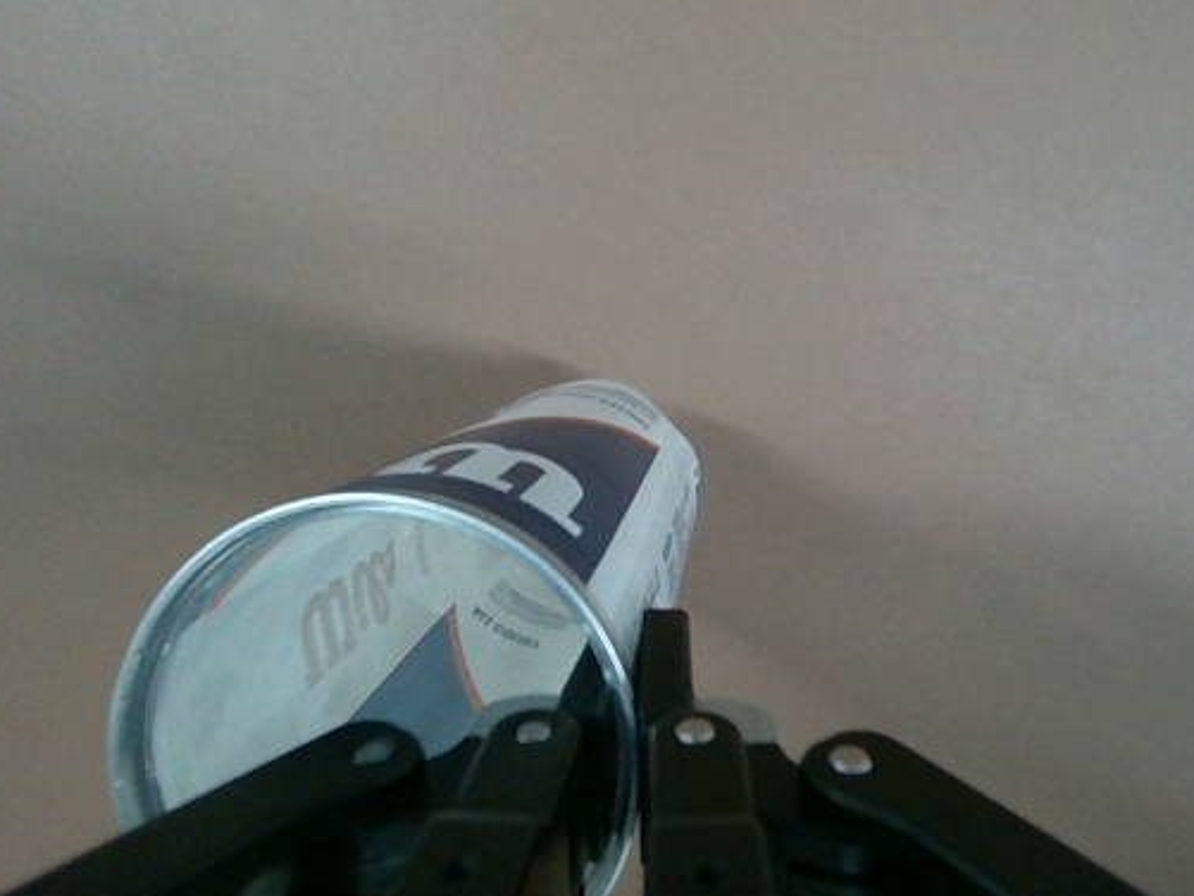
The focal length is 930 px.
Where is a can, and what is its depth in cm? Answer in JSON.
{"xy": [470, 585], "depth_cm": 20.7}
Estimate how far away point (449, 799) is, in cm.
11.0
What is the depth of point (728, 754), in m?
0.114
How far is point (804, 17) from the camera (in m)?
0.363
